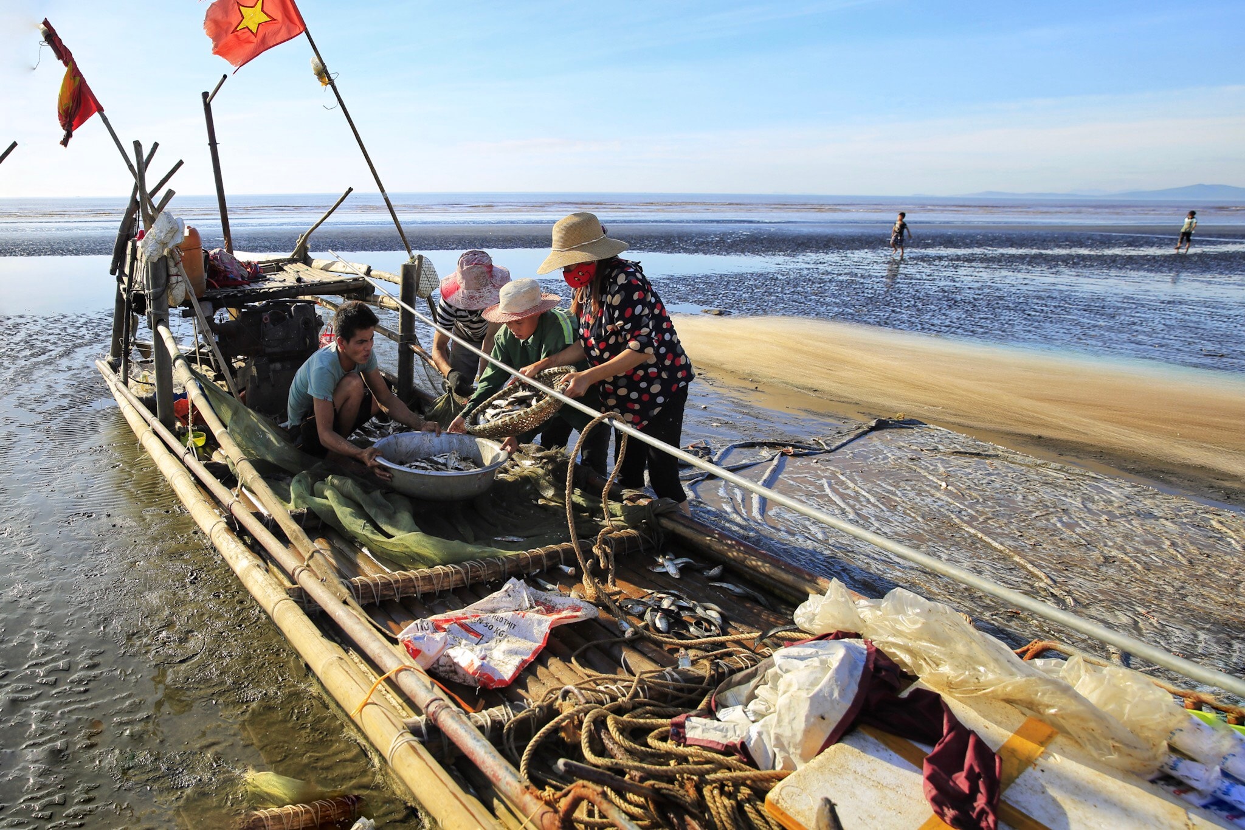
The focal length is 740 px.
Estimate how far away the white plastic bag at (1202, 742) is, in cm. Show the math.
Edges: (1169, 737), (1244, 770)
Physical span ≈ 22.0 cm
Span in pixels = √((1244 - 1169)² + (770 - 737)²) = 82 px
Distance = focal length × physical span / span in pixels = 740 × 22.0 / 82 = 198.5 cm
